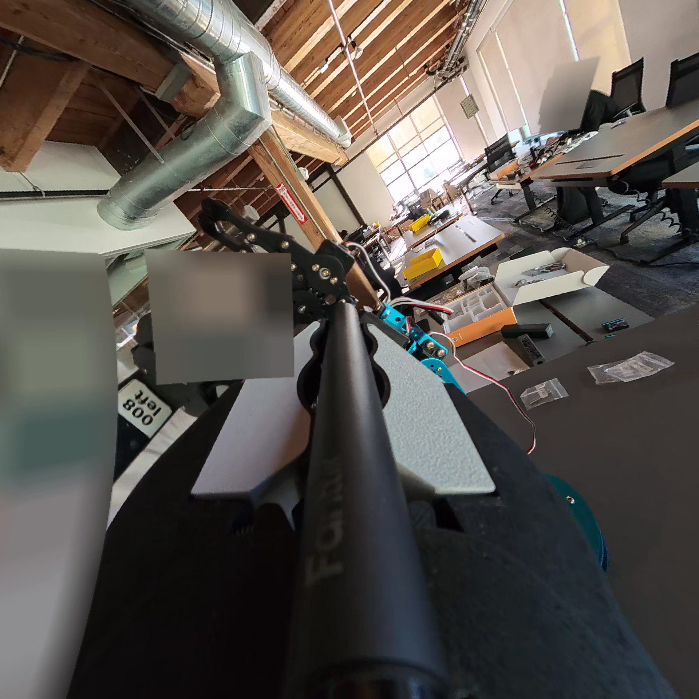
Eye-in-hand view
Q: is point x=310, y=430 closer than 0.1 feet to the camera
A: no
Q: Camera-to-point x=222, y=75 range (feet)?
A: 7.0
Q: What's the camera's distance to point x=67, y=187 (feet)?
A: 8.3
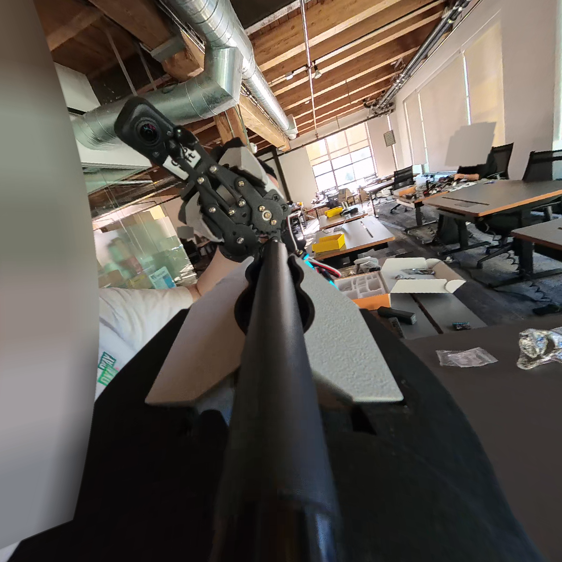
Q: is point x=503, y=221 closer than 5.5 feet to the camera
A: no
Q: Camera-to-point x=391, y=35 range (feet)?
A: 13.5
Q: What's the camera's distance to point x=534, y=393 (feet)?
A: 1.2
